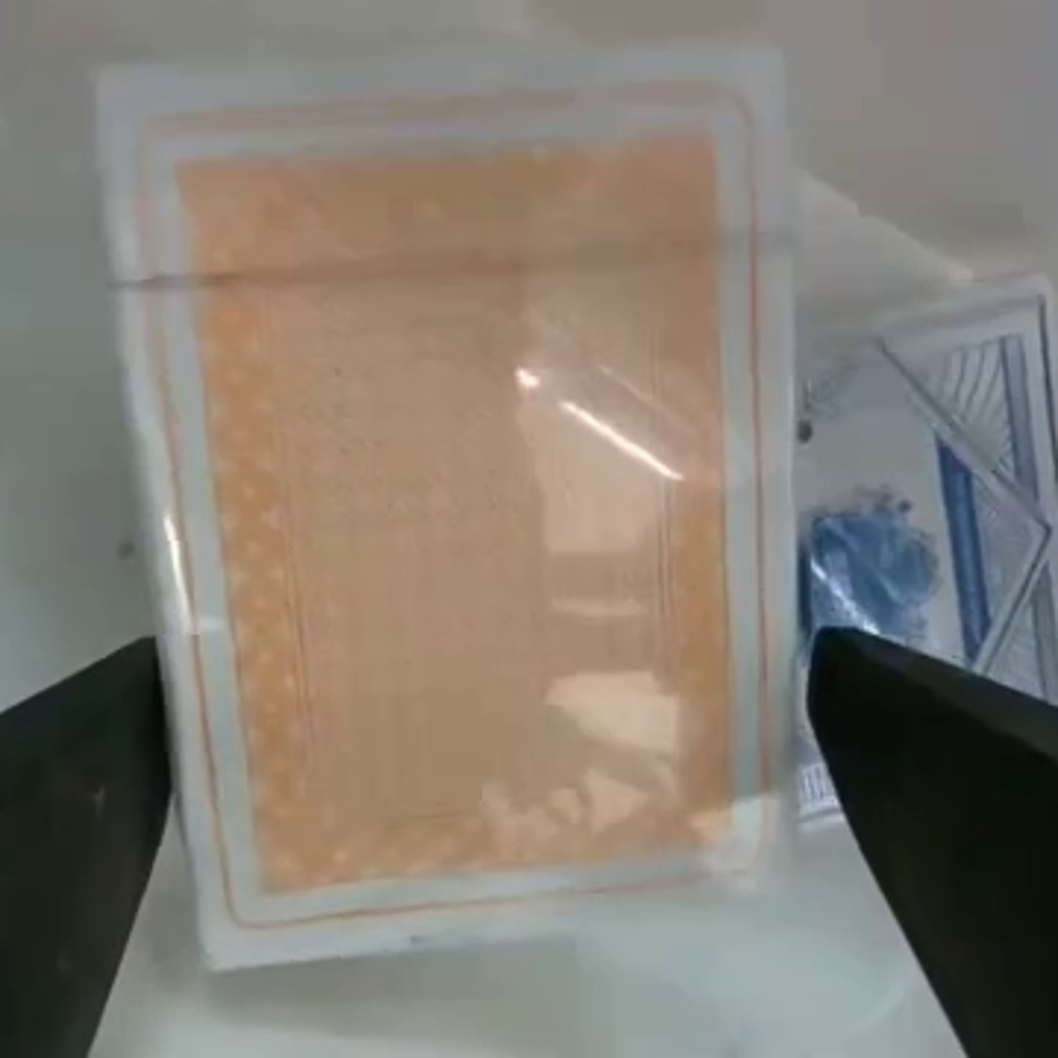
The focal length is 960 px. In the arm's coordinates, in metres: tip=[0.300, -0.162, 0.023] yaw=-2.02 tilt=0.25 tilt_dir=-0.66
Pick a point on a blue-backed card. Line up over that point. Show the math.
Blue-backed card: pixel (950, 545)
Where the gripper would land: (521, 687)
Gap right in the image ≈ 0.061 m
Gap up in the image ≈ 0.014 m
Image right, in the arm's axes = (cos(yaw), sin(yaw)) = (cos(-2.02), sin(-2.02)) = (-0.434, -0.901)
Image up, in the arm's axes = (-sin(yaw), cos(yaw)) = (0.901, -0.434)
Move = gap right × image right + gap up × image up = 0.061 × (-0.434, -0.901) + 0.014 × (0.901, -0.434) = (-0.014, -0.061) m
New position = tip + move = (0.300, -0.162) + (-0.014, -0.061) = (0.286, -0.223) m
Length of the move = √((-0.014)² + (-0.061)²) = 0.063 m
Lined up before the move (within 0.02 m)? 0.063 ≥ 0.02, so no
